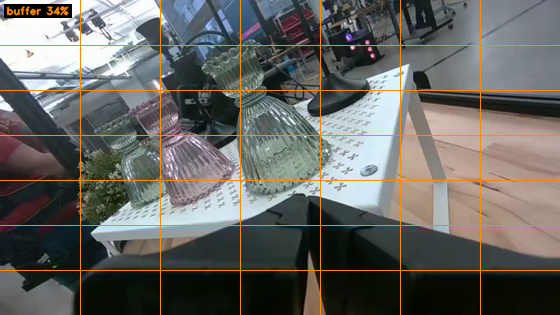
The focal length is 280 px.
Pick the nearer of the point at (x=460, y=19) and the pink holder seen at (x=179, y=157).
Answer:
The nearer one is the pink holder seen at (x=179, y=157).
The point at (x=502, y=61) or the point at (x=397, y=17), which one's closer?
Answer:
It looks like the point at (x=502, y=61) is nearer.
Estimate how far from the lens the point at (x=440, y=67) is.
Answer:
3.38 m from the camera.
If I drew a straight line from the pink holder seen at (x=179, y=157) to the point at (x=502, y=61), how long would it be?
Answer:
Somewhere around 3.44 m.
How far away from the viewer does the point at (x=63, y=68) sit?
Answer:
About 4.05 m from the camera.
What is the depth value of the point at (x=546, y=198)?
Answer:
Somewhere near 0.27 m.
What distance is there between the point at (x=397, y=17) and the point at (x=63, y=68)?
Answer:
My estimate is 5.36 m.
